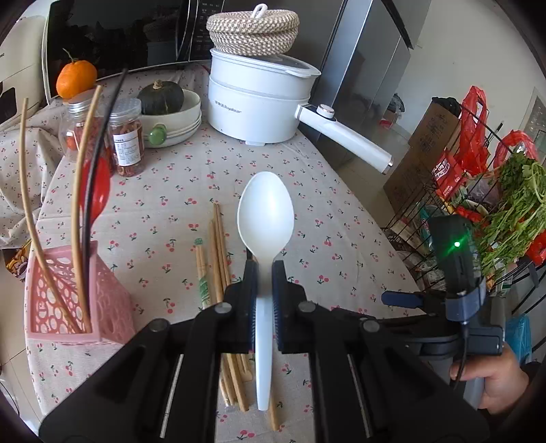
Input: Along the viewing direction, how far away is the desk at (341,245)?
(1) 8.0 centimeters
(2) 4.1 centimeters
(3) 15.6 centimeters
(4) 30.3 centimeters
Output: (4) 30.3 centimeters
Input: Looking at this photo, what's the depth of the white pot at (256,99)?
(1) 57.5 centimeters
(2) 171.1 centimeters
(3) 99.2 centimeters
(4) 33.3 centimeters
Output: (4) 33.3 centimeters
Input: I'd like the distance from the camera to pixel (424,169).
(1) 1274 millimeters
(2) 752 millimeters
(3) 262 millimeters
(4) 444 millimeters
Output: (2) 752 millimeters
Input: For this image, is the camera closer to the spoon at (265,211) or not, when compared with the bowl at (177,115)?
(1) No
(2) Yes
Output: (2) Yes
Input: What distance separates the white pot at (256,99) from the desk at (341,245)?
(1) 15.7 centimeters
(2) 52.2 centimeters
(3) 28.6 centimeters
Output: (3) 28.6 centimeters
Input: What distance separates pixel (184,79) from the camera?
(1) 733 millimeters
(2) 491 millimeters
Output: (2) 491 millimeters
